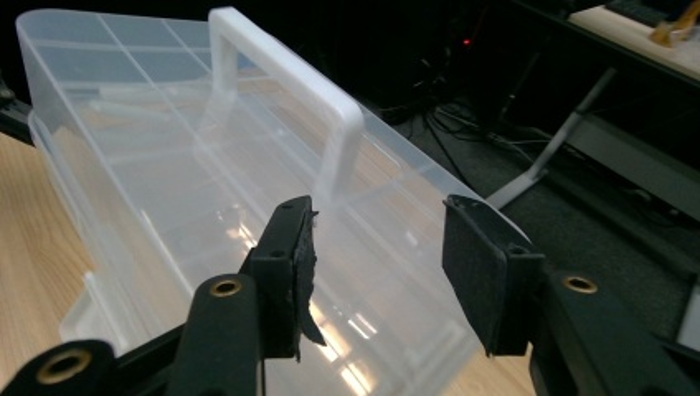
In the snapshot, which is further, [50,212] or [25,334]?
[50,212]

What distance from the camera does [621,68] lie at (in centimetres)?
82.6

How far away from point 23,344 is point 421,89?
1.728 m

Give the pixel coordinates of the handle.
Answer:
(289,75)

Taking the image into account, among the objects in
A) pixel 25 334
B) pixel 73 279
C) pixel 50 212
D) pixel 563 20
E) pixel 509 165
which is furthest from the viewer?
pixel 509 165

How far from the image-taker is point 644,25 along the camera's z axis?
1.022 meters

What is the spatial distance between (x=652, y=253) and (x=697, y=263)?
0.622 feet

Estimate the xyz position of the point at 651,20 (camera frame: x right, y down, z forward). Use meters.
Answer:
(0.867, -0.510, 1.026)

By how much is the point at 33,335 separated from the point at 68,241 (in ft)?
0.300

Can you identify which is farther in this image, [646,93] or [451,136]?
[451,136]

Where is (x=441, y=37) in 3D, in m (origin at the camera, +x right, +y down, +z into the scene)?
(0.433, -0.755, 1.677)

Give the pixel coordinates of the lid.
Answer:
(149, 165)

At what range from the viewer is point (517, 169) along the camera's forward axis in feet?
5.615

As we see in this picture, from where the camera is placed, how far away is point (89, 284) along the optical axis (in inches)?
9.12

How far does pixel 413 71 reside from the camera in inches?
63.07

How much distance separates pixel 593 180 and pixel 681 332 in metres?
0.777

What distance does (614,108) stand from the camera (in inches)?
57.97

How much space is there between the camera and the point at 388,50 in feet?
5.215

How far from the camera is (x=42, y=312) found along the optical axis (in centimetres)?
29.6
